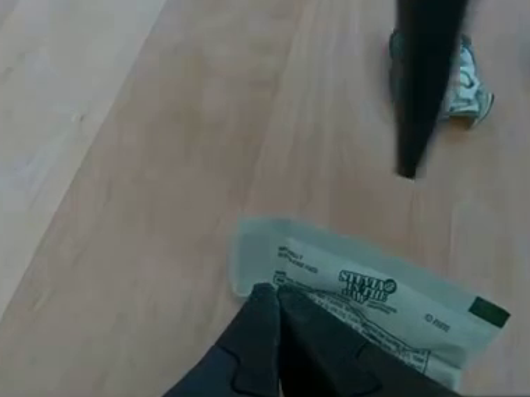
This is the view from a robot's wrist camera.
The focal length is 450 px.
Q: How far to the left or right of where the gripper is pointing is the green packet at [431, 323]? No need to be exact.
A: 4 cm right.
